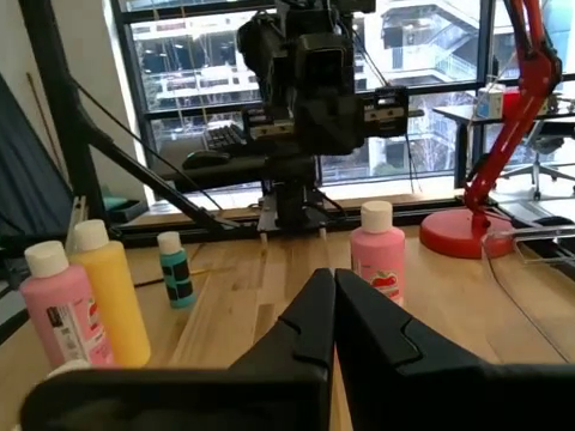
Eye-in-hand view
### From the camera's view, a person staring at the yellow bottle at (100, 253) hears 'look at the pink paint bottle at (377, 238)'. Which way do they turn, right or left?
right

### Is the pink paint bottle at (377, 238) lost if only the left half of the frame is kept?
yes

